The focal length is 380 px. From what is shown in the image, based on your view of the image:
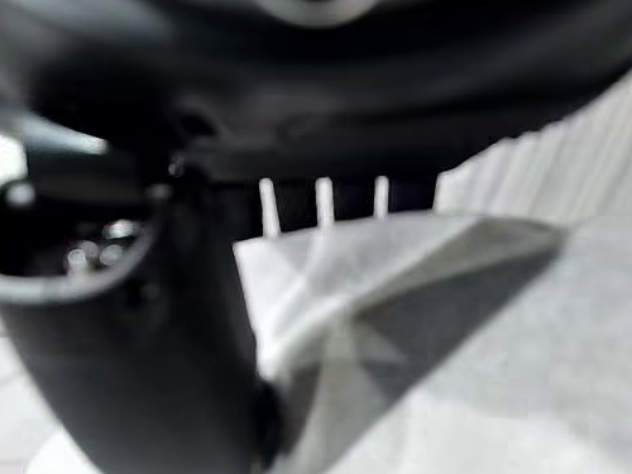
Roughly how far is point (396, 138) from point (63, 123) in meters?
0.052

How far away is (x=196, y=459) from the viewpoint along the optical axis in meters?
0.087

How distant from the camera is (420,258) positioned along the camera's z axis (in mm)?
88

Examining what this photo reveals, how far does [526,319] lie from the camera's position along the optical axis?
7.6 centimetres

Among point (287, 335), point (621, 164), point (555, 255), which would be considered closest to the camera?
point (555, 255)

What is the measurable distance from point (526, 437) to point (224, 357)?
0.059 m

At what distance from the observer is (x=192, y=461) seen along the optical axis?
8.8cm

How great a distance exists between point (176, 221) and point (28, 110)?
0.081 feet

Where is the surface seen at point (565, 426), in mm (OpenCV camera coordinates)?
(44, 34, 63)

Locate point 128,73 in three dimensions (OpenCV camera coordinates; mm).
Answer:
(-24, -21, 53)

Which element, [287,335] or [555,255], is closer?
[555,255]

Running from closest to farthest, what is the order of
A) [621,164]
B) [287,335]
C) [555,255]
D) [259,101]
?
[259,101], [555,255], [287,335], [621,164]

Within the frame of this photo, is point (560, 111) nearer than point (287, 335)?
Yes

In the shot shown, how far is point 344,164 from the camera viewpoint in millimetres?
80

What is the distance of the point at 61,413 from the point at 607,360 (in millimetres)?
101

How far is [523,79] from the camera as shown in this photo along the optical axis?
0.186 feet

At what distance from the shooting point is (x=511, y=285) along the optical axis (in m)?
0.079

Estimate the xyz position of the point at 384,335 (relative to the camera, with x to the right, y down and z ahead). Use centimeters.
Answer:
(1.6, 2.2, 8.5)

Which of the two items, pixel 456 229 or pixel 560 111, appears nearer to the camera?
pixel 560 111

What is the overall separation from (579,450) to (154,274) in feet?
0.250

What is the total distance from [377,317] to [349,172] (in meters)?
0.034

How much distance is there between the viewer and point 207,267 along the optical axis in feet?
0.232

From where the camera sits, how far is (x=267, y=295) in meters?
0.114
